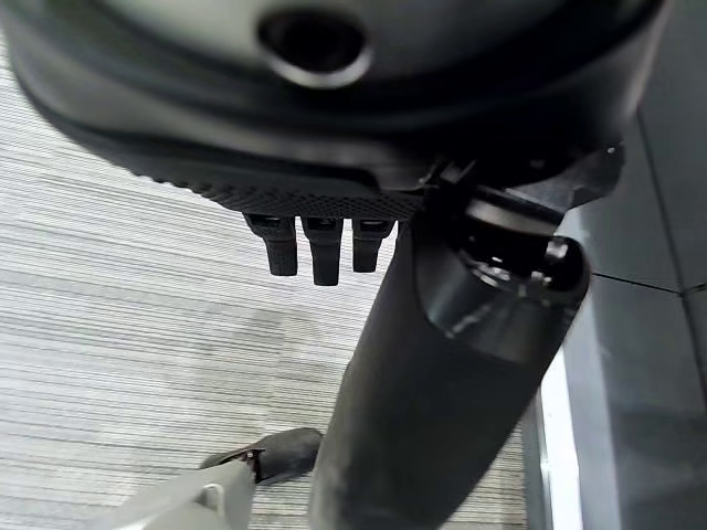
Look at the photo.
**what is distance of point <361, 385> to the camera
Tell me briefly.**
Roughly 3.4 in from the viewpoint.

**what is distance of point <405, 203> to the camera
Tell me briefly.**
Roughly 3.1 in from the viewpoint.

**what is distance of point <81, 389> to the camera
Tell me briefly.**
Roughly 20.1 in from the viewpoint.

